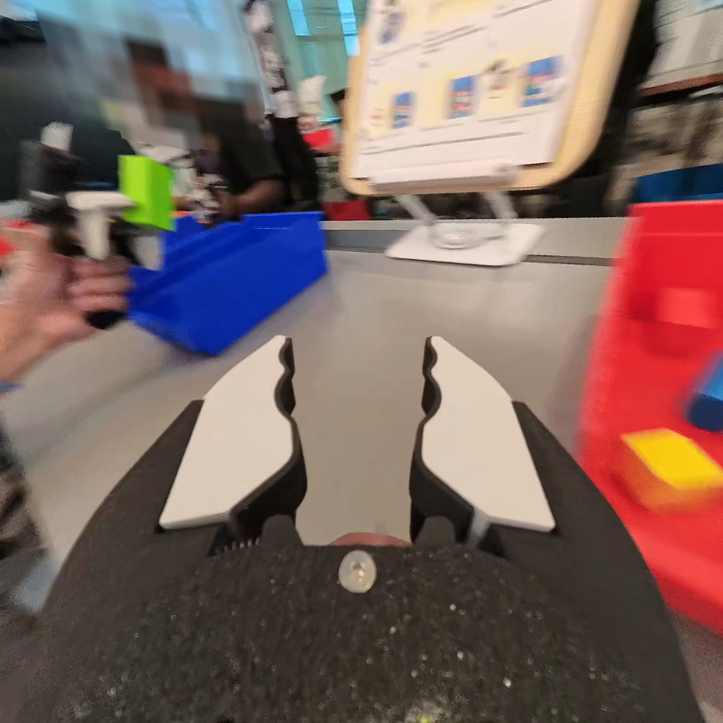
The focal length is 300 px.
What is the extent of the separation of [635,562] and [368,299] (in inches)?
16.70

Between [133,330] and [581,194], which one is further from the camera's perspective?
[581,194]

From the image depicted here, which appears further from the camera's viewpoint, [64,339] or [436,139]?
[436,139]

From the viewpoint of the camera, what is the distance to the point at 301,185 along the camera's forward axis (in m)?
1.599

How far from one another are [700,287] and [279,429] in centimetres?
39.0

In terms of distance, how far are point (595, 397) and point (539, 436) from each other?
8.6 cm

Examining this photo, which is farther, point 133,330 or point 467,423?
point 133,330

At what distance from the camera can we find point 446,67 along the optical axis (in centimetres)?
38.6

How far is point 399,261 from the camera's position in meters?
0.541

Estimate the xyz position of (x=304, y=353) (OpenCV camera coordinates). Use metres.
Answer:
(-0.073, -0.011, 0.387)

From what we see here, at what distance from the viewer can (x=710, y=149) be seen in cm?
265.0

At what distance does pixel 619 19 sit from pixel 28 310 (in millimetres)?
656

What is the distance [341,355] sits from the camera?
0.367m

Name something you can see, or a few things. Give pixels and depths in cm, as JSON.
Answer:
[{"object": "red bin", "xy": [665, 273], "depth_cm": 28.3}, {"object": "blue bin", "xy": [234, 281], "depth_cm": 40.7}]

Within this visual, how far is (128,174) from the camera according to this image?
0.298 metres

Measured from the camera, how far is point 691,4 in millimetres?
2755

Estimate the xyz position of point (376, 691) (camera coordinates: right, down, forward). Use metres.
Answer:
(0.002, 0.042, 0.038)

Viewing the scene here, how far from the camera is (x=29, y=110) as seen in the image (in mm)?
2474
